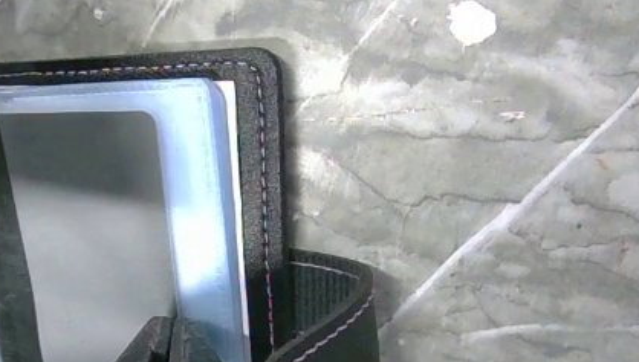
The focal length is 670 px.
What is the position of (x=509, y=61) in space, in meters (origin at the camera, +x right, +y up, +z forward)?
(0.031, 0.019, 0.120)

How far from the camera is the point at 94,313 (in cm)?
15.2

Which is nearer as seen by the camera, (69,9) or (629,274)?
(629,274)

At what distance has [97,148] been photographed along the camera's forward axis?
13.8cm

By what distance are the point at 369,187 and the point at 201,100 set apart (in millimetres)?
37

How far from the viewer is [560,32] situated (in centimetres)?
11.7

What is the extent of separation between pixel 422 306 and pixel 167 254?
0.177 feet

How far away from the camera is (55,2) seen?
0.14 meters

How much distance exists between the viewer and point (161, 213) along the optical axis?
138 mm

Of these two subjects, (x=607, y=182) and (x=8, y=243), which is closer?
(x=607, y=182)

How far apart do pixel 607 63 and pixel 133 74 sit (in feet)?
0.28

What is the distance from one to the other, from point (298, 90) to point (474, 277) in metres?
0.05

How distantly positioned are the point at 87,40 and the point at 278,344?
79mm

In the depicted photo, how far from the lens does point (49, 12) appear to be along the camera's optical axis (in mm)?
145

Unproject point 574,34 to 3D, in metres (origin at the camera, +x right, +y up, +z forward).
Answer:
(0.039, 0.023, 0.117)

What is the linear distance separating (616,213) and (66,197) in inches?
4.29

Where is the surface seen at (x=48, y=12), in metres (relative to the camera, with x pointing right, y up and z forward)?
(-0.061, 0.038, 0.146)

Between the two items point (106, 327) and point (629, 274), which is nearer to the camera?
point (629, 274)

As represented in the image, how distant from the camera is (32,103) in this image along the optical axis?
140 mm

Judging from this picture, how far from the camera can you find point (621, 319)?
0.12 metres

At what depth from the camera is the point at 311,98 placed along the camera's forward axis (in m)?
0.13
